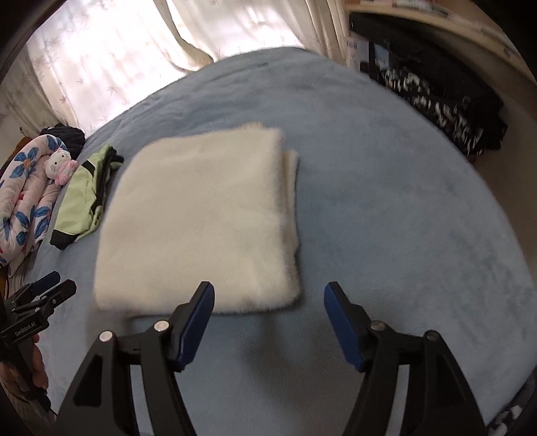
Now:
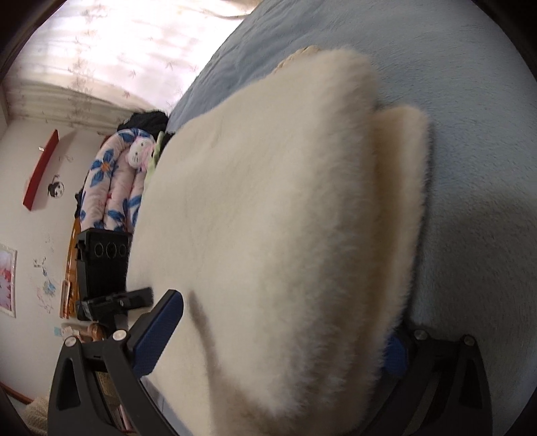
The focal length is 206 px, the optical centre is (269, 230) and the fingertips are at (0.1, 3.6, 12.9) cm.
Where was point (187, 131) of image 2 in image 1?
[166, 145]
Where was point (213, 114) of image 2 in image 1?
[193, 141]
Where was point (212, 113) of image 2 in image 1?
[191, 140]
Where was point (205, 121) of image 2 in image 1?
[185, 143]
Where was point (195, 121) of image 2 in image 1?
[172, 140]
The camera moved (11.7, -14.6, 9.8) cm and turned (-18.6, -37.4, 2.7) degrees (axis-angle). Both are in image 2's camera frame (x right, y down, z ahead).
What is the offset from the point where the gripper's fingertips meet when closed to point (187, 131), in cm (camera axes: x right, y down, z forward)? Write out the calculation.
Match in image 1: (166, 145)
Lens distortion: too large to triangulate
Estimated depth: about 19.5 cm
Right of the camera: about -9.1 cm
Down from the camera: about -10.9 cm
From the fingertips = (right, down, depth) - fingertips = (-9.1, -10.9, 19.5) - (0.1, 3.6, 12.9) = (-9.2, -14.5, 6.6) cm
Between the fingers? no
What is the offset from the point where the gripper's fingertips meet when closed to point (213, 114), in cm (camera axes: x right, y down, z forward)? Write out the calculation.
Match in image 1: (193, 141)
Lens distortion: noticeable, but triangulation still works here
Corrected for the turn = (193, 141) rotated by (18.6, 37.4, -2.7) degrees = (326, 49)
Parallax in x = 326 - 213 = 113 px
Pixels from centre = 326 - 269 = 57 px
Depth = (focal length * move right - pixels from centre * move ahead) / parallax = (206 * 11.7 - 57 * 9.8) / 113 = (2410.2 - 558.6) / 113 = 1851.6 / 113 = 16.4 cm
Right of the camera: about -5.2 cm
Down from the camera: about -10.8 cm
From the fingertips = (right, down, depth) - fingertips = (-5.2, -10.8, 16.4) - (0.1, 3.6, 12.9) = (-5.3, -14.4, 3.5) cm
Between the fingers? no
